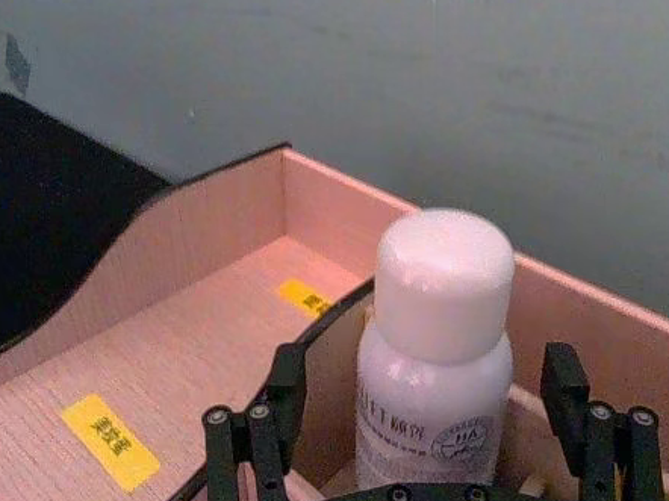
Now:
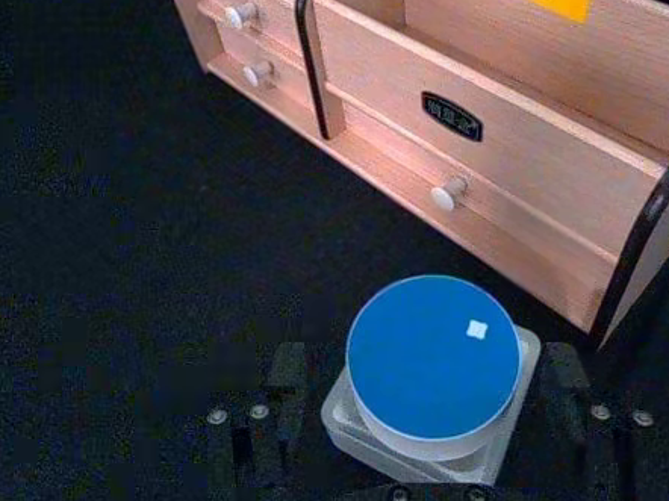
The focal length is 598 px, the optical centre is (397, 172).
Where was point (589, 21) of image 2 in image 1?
out of view
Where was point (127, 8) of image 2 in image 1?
out of view
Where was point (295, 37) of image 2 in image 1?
out of view
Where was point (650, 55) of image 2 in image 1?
out of view
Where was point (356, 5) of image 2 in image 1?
out of view
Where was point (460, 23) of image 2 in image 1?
out of view
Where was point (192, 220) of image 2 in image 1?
out of view
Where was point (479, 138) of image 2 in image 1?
out of view
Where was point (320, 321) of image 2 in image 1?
out of view
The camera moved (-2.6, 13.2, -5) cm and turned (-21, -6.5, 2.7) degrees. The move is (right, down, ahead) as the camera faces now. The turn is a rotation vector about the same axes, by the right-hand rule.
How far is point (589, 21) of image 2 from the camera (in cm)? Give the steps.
In image 1: out of view, so can't triangulate
Depth by eye ≈ 23.0 cm
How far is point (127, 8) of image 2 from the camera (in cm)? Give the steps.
In image 1: out of view, so can't triangulate
Depth by eye ≈ 42.4 cm
